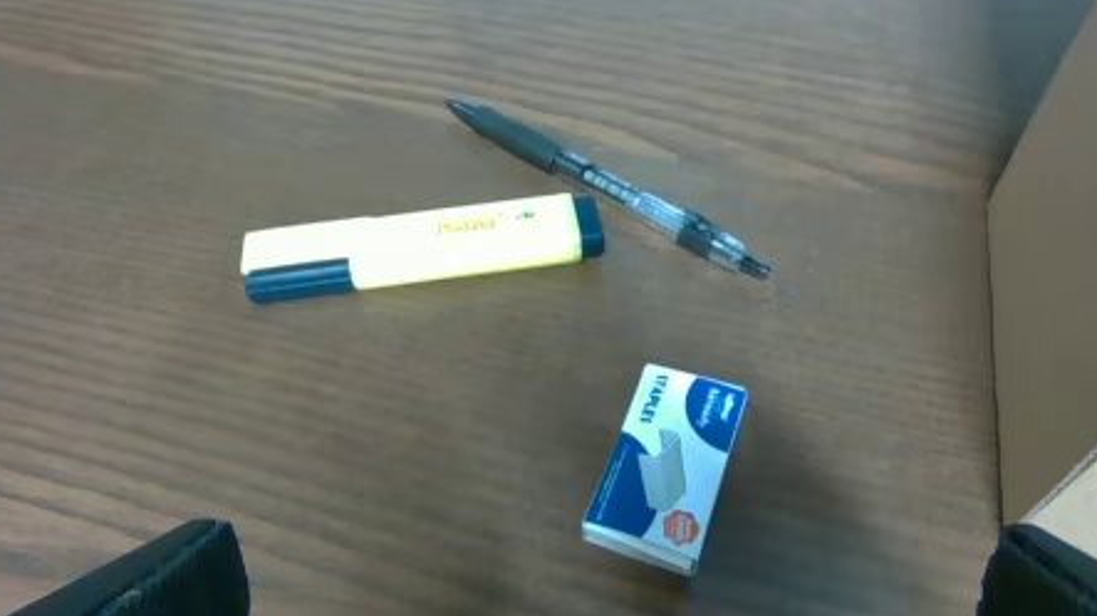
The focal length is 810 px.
viewer distance to the pen located at [692, 231] = 28 cm
the highlighter located at [498, 236] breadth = 2 cm
the highlighter located at [498, 236] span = 12 cm
